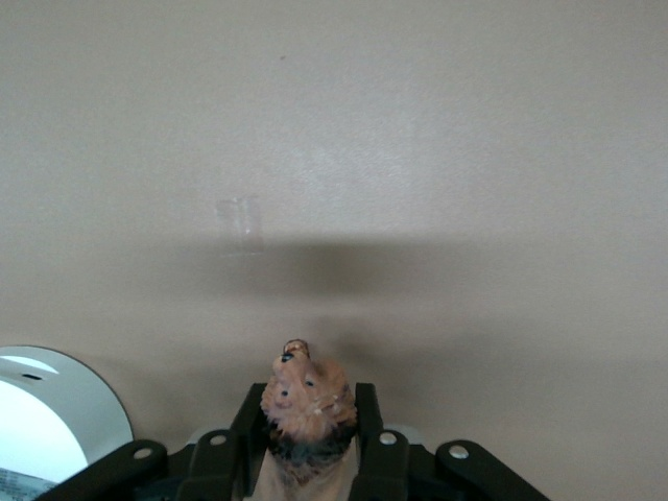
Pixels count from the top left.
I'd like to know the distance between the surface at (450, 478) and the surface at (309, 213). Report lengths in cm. 14.2 cm.
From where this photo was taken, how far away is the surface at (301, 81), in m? 0.204 m.
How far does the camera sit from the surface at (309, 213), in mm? 212 mm.
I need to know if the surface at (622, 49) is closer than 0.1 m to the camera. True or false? False.
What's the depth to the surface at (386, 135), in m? 0.207 m.
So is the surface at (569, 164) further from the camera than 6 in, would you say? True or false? True.
